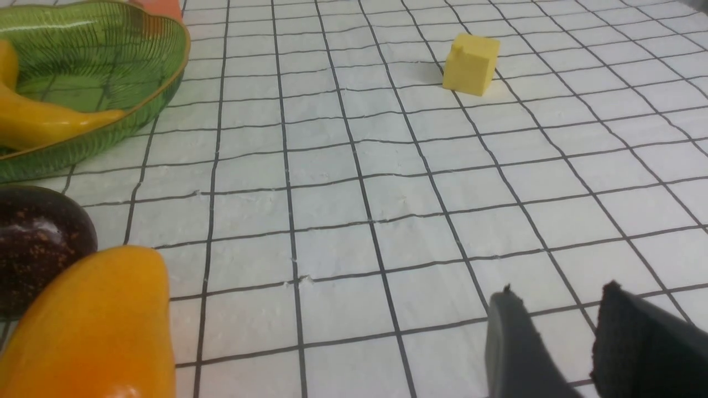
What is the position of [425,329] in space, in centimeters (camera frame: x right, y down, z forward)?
(3.8, 6.7, 26.8)

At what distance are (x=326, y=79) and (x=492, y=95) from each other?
5.78 inches

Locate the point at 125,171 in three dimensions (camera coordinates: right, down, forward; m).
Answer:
(-0.161, -0.023, 0.354)

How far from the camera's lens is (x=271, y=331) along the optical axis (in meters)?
0.265

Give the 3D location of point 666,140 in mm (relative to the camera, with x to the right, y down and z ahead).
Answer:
(246, -50, 395)

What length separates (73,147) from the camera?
0.337 metres

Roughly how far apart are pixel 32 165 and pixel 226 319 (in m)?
0.180

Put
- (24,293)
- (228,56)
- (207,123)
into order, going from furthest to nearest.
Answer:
(228,56), (207,123), (24,293)

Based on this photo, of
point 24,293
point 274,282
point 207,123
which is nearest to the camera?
point 24,293

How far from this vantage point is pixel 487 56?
1.350ft

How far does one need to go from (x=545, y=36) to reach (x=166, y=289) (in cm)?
45.5

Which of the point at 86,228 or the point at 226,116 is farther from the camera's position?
the point at 226,116

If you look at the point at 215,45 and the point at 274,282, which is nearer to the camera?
the point at 274,282

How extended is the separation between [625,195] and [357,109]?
0.211 meters

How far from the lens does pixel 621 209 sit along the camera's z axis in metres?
0.338

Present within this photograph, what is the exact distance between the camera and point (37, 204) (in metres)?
0.248

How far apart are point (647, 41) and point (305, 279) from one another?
1.489 feet

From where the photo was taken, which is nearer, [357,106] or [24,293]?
[24,293]

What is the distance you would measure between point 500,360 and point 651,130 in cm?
39.3

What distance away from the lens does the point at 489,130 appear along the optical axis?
40.0cm

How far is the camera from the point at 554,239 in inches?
12.49

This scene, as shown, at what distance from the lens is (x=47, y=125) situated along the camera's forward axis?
0.347 meters

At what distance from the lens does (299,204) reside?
13.13 inches
